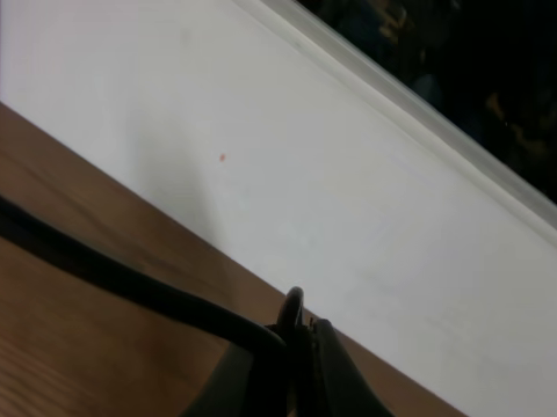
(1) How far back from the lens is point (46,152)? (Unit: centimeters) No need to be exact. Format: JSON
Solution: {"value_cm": 59}
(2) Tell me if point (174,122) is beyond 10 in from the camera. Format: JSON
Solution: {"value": true}
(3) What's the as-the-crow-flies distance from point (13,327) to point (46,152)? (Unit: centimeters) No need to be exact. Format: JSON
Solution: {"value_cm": 28}
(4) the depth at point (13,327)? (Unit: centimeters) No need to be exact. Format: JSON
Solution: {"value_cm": 43}
